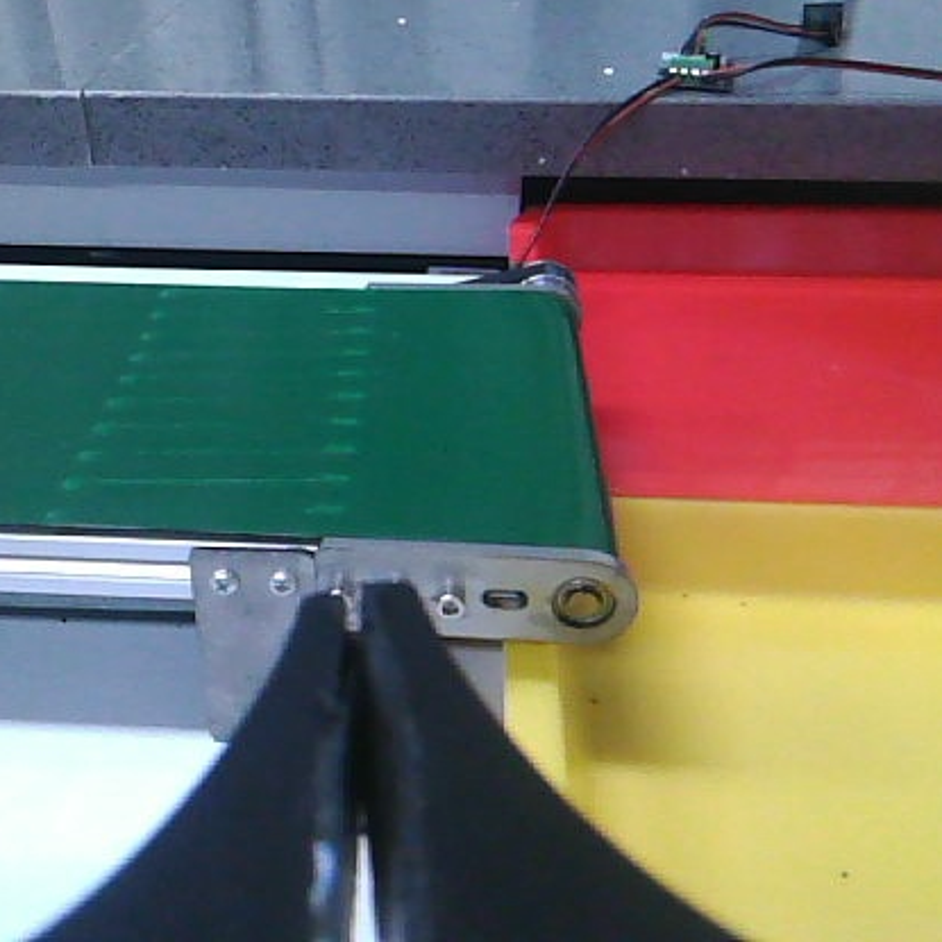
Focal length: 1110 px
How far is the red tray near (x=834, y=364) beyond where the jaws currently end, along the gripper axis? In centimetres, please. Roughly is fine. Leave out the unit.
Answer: 37
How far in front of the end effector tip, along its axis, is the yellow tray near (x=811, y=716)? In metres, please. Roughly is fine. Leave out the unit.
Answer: 0.17
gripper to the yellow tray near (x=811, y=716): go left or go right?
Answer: right
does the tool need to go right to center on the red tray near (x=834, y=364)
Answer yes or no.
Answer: yes
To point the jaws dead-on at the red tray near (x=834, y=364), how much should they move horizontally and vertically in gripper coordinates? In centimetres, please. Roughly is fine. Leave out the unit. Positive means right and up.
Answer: (21, -10)
